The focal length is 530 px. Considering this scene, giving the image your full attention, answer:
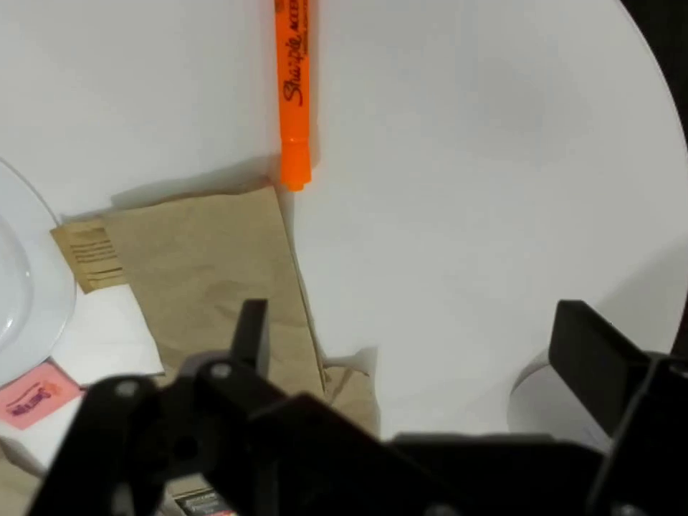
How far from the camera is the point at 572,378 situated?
152 mm

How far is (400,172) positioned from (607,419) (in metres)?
0.204

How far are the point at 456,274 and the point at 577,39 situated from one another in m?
0.151

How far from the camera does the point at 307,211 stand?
0.317 meters

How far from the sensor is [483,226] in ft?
1.106

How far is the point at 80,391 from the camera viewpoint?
350 mm

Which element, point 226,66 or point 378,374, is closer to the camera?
point 226,66

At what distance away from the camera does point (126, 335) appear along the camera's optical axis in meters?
0.337

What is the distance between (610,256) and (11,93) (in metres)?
0.372

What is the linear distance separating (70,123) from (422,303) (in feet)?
0.784

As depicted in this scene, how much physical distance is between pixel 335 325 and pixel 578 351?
0.218 m

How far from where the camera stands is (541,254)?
0.351m

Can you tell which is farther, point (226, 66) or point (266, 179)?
point (266, 179)

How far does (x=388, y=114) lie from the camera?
300 millimetres

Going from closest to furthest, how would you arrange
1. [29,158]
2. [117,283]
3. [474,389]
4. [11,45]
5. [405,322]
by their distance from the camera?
1. [11,45]
2. [29,158]
3. [117,283]
4. [405,322]
5. [474,389]

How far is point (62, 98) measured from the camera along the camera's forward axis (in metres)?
0.271

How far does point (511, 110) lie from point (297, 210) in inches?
5.36

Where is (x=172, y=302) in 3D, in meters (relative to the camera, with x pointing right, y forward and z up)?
(-0.109, 0.328, -0.028)

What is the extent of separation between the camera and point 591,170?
331 mm

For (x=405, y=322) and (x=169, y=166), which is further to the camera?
(x=405, y=322)

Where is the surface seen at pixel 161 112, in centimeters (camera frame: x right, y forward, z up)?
(-9.9, 28.1, 7.9)

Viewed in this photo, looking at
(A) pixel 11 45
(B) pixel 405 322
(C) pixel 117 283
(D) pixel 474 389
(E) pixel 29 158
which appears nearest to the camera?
(A) pixel 11 45

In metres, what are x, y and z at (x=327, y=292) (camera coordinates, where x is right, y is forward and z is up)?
(-0.011, 0.342, -0.022)
